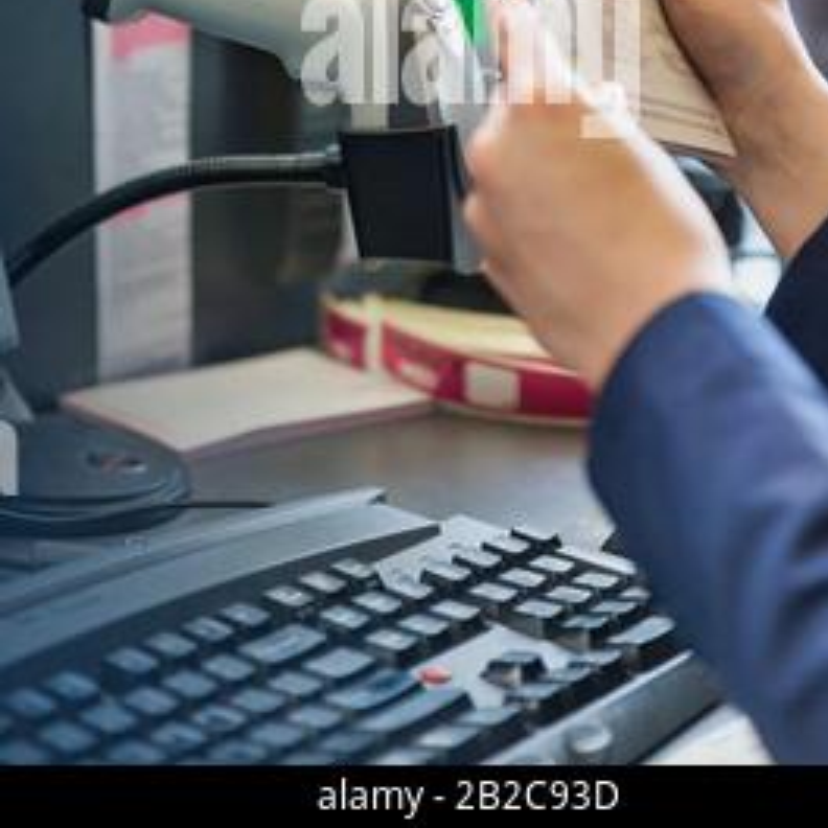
How much farther away does the white sticker at 139,136 sit than the spot at pixel 493,613?
(a) 0.260 m (b) 0.142 m

a

How much further from the camera does the spot at pixel 261,221 appear to be than the keyboard key at 415,713?
(a) 0.180 m (b) 0.851 m (c) 1.853 m (d) 0.391 m

d

What depth would a depth sensor at the camera report for the spot at pixel 296,559?
(a) 0.927 m (b) 1.588 m

a

How much distance separates the camera from the spot at pixel 92,355?
(a) 1.165 m (b) 2.086 m (c) 0.651 m

a

